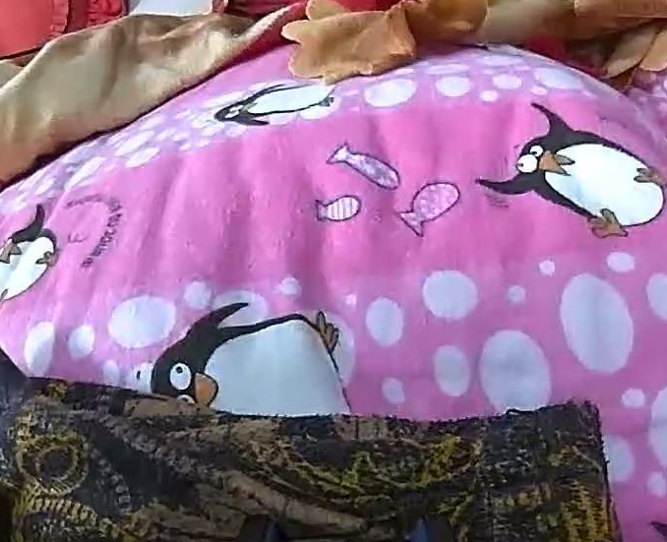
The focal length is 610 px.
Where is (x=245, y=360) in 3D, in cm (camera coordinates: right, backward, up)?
(-2.1, -14.3, -2.1)

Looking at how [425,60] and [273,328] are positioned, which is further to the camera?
[425,60]

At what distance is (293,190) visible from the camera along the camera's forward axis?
0.603 ft

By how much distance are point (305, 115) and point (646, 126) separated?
12.2cm

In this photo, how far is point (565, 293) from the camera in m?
0.144

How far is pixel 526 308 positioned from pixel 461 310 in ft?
0.053

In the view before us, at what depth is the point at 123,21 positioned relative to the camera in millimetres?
329

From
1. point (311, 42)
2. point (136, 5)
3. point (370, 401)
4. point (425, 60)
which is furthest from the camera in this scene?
point (136, 5)

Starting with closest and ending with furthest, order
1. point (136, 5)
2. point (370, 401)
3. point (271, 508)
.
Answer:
point (271, 508) → point (370, 401) → point (136, 5)

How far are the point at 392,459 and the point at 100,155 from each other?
20.2cm

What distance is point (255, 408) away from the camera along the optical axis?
0.137 m

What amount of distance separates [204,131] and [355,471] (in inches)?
6.21

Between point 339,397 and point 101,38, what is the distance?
0.274 m

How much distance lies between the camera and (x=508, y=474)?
11.7 cm

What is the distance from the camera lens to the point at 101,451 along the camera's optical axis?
4.84 inches

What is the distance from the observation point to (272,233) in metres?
0.172

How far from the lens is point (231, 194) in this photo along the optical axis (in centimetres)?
18.8

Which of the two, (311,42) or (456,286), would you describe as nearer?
(456,286)

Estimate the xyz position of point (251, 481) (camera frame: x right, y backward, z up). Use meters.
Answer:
(-0.017, -0.117, -0.043)

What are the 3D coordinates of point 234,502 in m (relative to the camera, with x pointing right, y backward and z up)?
(-0.020, -0.115, -0.046)

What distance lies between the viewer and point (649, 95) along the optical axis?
335 millimetres

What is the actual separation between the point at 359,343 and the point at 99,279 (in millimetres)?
78

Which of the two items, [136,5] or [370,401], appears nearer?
[370,401]
